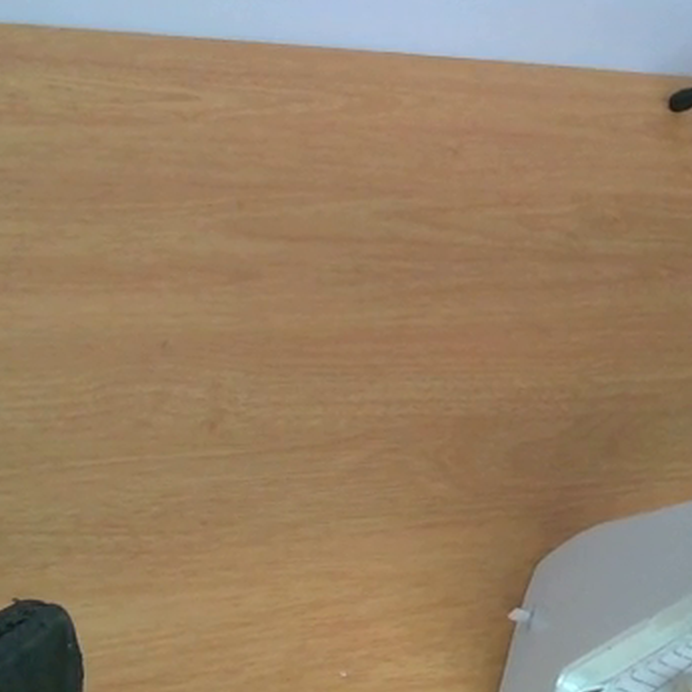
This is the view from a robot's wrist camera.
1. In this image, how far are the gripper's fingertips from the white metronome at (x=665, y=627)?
approx. 204 millimetres
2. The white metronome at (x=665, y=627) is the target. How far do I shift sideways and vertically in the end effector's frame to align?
77 millimetres to the right and 129 millimetres down
